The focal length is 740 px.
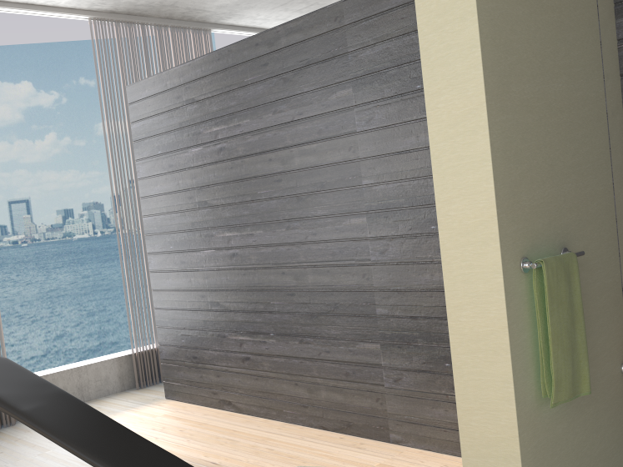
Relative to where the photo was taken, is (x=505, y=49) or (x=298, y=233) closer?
(x=505, y=49)

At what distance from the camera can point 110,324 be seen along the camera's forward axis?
33076 mm

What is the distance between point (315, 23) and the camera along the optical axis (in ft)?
12.0

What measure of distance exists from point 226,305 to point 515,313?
8.39ft

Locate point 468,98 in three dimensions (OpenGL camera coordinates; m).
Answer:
(0.44, 0.37, -2.10)

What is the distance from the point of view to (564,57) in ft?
7.85

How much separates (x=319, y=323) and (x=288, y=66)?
1.34 m

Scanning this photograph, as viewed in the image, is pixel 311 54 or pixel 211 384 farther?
pixel 211 384

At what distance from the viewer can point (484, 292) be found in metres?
2.13

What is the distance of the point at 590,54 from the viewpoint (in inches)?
99.4

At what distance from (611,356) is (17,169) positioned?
32.8 m

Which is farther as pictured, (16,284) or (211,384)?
(16,284)

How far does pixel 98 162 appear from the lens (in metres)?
33.0

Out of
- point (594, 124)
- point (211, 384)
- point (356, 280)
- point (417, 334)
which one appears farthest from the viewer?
point (211, 384)

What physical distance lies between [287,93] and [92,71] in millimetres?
31271

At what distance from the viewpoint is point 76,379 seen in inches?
202

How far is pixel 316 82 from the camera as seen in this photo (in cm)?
371

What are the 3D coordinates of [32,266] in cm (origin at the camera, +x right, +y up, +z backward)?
(-1235, -146, -3221)

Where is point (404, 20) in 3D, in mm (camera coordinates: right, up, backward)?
(407, 931, -3296)

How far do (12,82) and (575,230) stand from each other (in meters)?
33.4

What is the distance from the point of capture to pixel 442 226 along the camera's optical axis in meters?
2.20

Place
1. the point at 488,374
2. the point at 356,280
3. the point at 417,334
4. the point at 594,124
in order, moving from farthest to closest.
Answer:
the point at 356,280, the point at 417,334, the point at 594,124, the point at 488,374

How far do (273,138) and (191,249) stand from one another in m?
1.05
